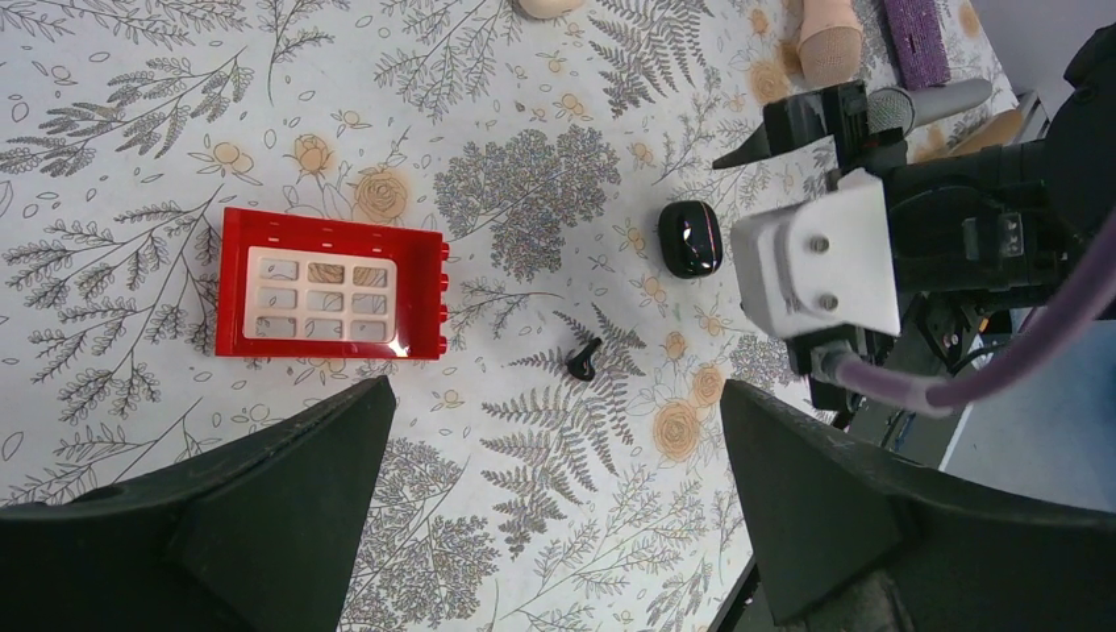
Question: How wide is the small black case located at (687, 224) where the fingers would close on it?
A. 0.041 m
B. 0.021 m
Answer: A

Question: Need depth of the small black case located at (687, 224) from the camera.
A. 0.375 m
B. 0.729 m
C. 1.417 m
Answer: A

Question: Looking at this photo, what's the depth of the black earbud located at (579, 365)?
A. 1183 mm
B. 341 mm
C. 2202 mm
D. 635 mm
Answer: B

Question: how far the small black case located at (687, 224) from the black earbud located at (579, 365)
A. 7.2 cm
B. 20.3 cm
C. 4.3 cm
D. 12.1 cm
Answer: D

